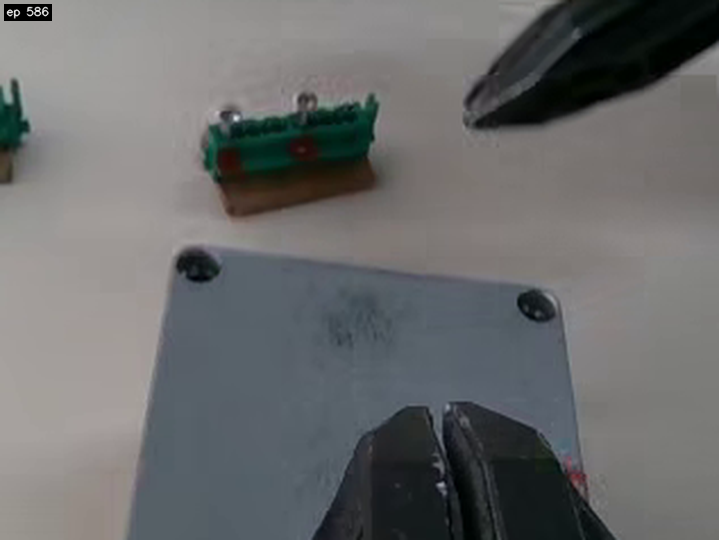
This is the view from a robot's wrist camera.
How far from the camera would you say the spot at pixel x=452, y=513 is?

7.1 cm

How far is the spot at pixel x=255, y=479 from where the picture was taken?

13.6 cm

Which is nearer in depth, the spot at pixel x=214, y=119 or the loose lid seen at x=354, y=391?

the loose lid seen at x=354, y=391

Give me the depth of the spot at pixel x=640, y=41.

20.8 cm

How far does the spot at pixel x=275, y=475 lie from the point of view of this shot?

13.7 cm

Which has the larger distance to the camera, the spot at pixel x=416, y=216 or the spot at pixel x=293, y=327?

the spot at pixel x=416, y=216

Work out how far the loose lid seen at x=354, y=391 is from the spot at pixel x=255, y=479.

2.3 cm

